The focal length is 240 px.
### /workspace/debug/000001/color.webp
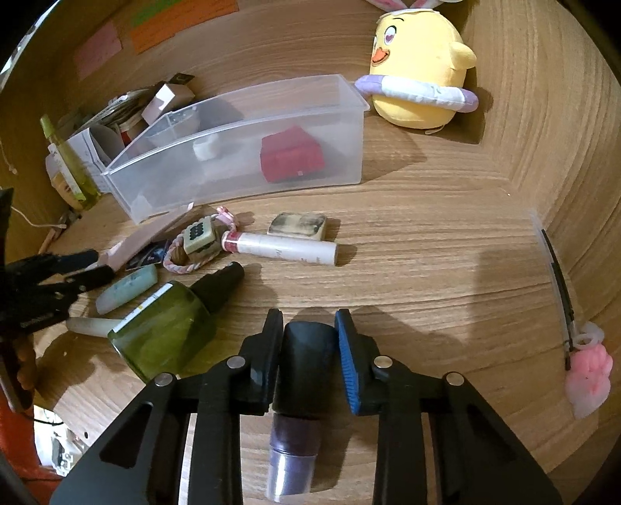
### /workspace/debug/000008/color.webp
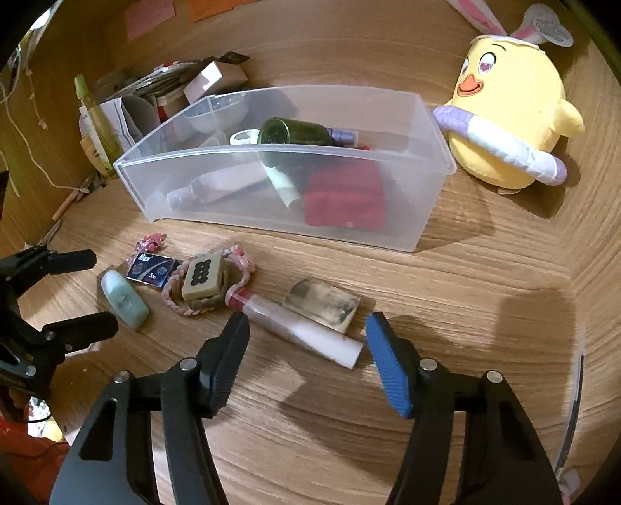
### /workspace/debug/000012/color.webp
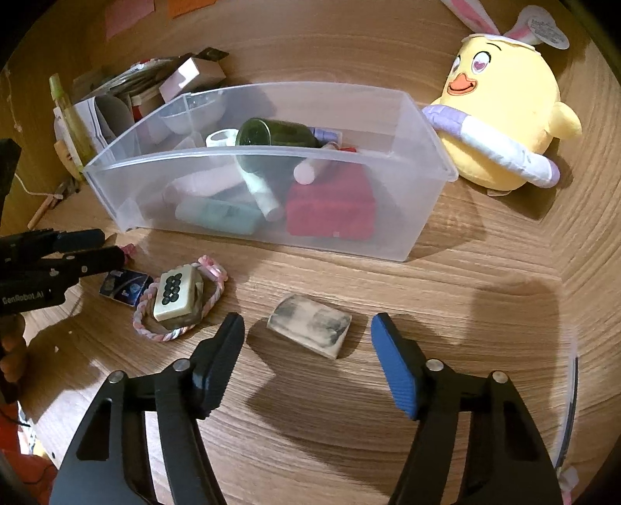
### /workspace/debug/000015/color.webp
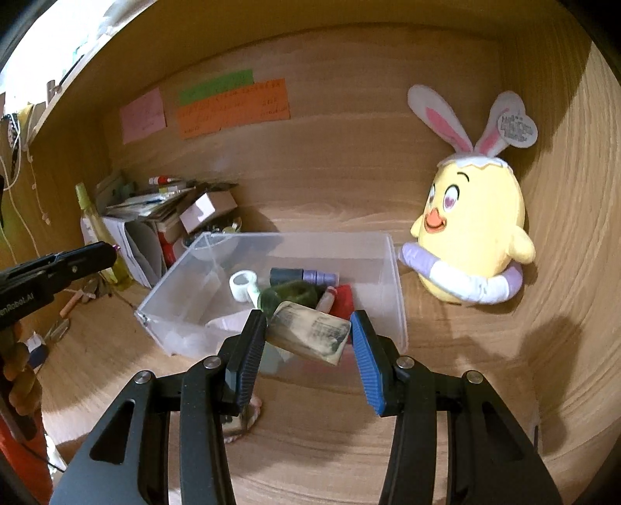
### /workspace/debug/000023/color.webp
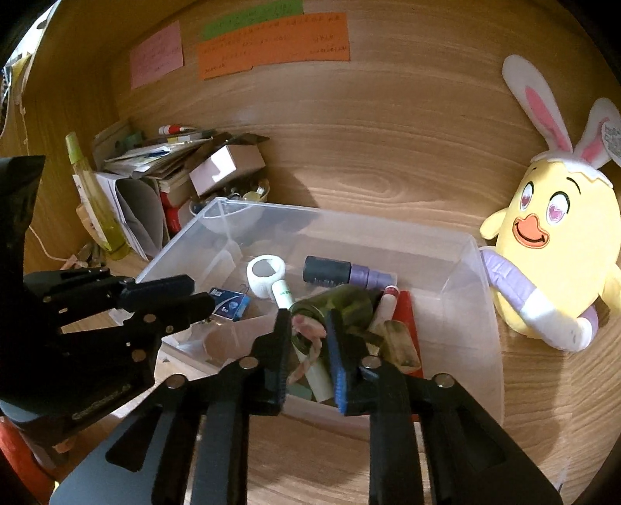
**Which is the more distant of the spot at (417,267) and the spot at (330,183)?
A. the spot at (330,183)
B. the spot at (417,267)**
A

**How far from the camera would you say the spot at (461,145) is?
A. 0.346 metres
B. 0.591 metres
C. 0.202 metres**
C

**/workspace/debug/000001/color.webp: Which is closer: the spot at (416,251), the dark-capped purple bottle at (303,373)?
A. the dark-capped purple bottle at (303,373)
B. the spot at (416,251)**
A

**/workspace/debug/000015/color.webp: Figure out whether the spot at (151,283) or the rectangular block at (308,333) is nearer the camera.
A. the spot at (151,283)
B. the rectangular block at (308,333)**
B

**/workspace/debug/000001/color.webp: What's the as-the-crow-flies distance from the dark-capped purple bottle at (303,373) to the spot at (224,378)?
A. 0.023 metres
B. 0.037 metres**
B

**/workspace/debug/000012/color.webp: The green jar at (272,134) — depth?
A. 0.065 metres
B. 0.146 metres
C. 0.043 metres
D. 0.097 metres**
B

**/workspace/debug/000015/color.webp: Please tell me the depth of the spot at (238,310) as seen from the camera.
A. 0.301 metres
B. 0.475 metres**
A

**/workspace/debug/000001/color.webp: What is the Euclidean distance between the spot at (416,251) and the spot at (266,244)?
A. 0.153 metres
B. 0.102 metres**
B

